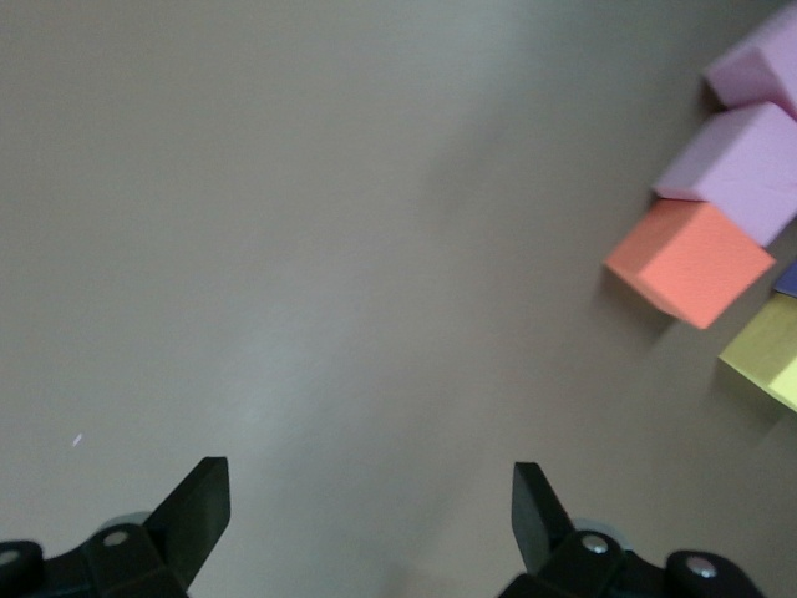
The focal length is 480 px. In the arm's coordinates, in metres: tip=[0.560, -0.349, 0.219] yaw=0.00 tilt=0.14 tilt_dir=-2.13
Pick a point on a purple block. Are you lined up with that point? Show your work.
Purple block: at (737, 165)
Where the gripper would land: (410, 323)
Error right in the image ≈ 0.204 m
Error up in the image ≈ 0.112 m
Image right, in the arm's axes = (cos(yaw), sin(yaw)) = (cos(0.00), sin(0.00)) = (1.000, 0.000)
Image up, in the arm's axes = (-sin(yaw), cos(yaw)) = (0.000, 1.000)
Move = error right × image right + error up × image up = 0.204 × (1.000, 0.000) + 0.112 × (0.000, 1.000) = (0.204, 0.112) m
Target = tip + move = (0.560, -0.349) + (0.204, 0.112) = (0.764, -0.237) m
Length of the move = √(0.204² + 0.112²) = 0.233 m
Lined up (within 0.02 m)? 0.233 ≥ 0.02, so no
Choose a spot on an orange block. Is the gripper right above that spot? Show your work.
Orange block: at (688, 258)
Where the gripper would land: (410, 323)
Error right in the image ≈ 0.178 m
Error up in the image ≈ 0.057 m
Image right, in the arm's axes = (cos(yaw), sin(yaw)) = (cos(0.00), sin(0.00)) = (1.000, 0.000)
Image up, in the arm's axes = (-sin(yaw), cos(yaw)) = (0.000, 1.000)
Move = error right × image right + error up × image up = 0.178 × (1.000, 0.000) + 0.057 × (0.000, 1.000) = (0.178, 0.057) m
Target = tip + move = (0.560, -0.349) + (0.178, 0.057) = (0.738, -0.292) m
Length of the move = √(0.178² + 0.057²) = 0.187 m
Lined up (within 0.02 m)? 0.187 ≥ 0.02, so no
